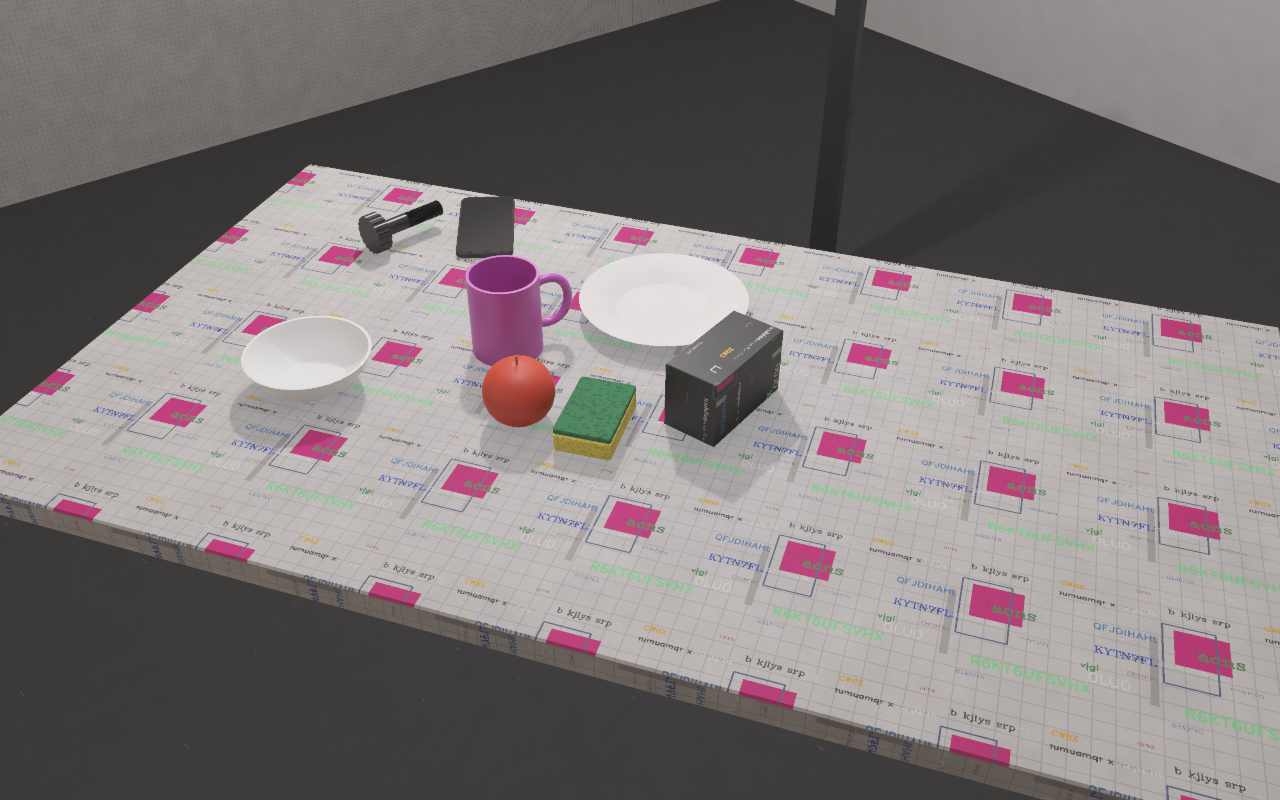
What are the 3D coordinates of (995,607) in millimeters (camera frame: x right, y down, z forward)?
(296, 173, 963)

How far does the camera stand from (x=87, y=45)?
3294mm

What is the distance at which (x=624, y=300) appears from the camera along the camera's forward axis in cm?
132.0

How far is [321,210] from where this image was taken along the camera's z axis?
1.490 m

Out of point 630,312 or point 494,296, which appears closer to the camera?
point 494,296

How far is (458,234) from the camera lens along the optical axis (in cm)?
142.8

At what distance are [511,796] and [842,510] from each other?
3.380 ft

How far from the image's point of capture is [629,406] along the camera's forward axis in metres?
1.141

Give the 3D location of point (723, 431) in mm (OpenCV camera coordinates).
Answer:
(81, 31, 1126)

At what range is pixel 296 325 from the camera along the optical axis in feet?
4.012

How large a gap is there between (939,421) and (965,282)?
0.898ft

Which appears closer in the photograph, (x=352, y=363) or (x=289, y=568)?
(x=289, y=568)

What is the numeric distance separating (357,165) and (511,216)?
7.500 ft

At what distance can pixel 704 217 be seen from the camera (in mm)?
3334

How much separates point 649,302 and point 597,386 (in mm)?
198

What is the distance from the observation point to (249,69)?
11.919 ft

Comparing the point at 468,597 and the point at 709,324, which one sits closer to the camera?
the point at 468,597

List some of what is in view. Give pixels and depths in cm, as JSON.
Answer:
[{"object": "bolt", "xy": [384, 230], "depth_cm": 138.1}, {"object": "phone", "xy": [486, 227], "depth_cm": 144.2}]
